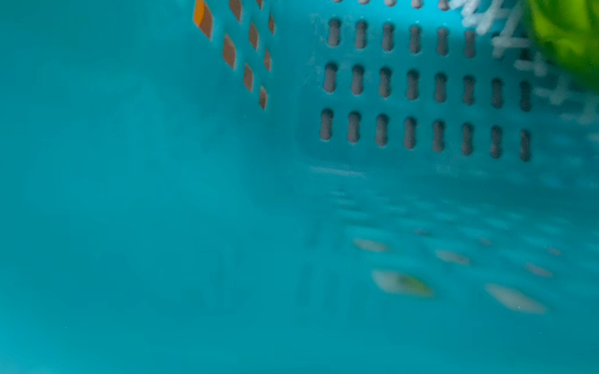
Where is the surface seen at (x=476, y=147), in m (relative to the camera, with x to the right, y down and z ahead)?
(0.056, -0.012, 0.133)

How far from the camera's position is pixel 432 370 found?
4.8cm

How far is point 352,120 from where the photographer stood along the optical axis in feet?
0.435

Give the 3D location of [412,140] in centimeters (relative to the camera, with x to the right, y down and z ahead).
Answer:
(3.6, -1.5, 13.3)

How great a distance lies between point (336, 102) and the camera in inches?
5.23

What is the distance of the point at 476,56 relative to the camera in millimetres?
135

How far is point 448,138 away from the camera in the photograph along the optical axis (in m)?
0.134

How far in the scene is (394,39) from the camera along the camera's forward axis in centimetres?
13.5

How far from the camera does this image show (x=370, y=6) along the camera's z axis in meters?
0.135

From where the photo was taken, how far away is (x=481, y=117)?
134mm

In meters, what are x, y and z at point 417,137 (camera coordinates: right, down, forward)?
(0.038, -0.016, 0.133)

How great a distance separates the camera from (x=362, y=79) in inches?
5.27
